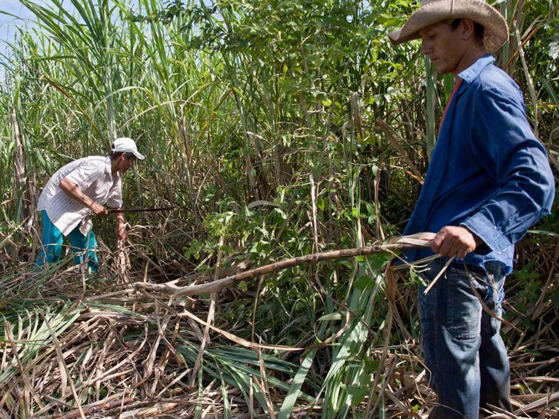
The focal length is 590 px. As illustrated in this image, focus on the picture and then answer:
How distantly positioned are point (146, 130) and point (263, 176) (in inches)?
41.6

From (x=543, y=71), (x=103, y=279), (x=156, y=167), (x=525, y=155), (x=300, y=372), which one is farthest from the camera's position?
(x=156, y=167)

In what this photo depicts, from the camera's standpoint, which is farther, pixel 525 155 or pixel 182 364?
pixel 182 364

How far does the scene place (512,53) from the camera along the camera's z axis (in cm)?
244

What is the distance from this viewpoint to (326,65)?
2450 millimetres

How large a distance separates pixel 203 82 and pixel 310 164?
147cm

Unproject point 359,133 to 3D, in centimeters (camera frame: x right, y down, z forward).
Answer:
(34, -32, 253)

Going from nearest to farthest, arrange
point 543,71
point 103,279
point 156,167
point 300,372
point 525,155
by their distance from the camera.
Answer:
point 525,155 < point 300,372 < point 543,71 < point 103,279 < point 156,167

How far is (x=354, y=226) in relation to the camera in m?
2.55

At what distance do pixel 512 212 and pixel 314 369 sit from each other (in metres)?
1.10

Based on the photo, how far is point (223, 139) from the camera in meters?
3.23

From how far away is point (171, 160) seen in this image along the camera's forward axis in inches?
149

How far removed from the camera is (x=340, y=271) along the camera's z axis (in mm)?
2574

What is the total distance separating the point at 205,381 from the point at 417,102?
156 cm

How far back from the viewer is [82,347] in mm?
2537

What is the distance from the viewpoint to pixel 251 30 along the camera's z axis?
8.10ft

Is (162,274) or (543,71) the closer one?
(543,71)

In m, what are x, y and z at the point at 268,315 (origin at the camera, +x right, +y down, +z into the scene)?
(-0.05, 0.48, 2.67)

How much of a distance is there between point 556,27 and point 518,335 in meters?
1.19

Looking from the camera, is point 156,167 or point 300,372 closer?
point 300,372

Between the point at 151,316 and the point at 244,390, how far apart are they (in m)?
0.70

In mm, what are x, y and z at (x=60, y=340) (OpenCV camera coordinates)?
(-900, 540, 2425)

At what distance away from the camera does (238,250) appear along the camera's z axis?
2.86 m
